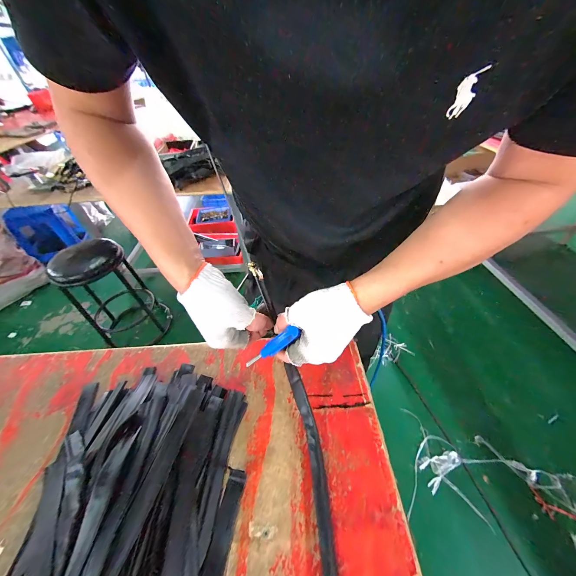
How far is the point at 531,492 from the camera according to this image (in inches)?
34.31

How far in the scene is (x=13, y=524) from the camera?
0.333m

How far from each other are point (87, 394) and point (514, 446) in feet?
4.848

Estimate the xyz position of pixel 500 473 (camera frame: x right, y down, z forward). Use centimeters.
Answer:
(79.6, 69.7, 92.8)

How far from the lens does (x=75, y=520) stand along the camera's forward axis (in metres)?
0.291

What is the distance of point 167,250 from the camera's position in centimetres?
32.3

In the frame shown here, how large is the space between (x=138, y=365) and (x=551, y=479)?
1.416 metres

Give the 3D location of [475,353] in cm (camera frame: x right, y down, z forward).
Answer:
(99.8, 34.7, 131.6)

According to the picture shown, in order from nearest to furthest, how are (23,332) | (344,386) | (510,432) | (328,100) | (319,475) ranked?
(328,100) < (319,475) < (344,386) < (510,432) < (23,332)

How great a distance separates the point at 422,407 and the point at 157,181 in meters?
1.281

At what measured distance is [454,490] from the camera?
2.993ft

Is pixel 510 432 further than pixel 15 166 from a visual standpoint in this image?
No

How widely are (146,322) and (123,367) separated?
3.530 ft

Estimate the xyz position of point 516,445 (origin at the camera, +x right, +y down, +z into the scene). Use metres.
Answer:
(0.931, 0.643, 1.009)

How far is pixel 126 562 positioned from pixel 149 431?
0.127 m

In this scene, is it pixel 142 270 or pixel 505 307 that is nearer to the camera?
pixel 505 307

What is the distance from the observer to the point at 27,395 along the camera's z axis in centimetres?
46.3

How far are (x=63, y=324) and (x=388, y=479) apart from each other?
6.426 feet

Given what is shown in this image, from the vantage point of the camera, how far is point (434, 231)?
0.961ft

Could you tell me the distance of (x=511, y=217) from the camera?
0.261 m

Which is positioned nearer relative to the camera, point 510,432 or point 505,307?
point 510,432

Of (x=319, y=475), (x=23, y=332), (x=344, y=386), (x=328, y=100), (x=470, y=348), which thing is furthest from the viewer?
(x=23, y=332)

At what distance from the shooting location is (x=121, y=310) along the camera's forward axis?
152.0cm
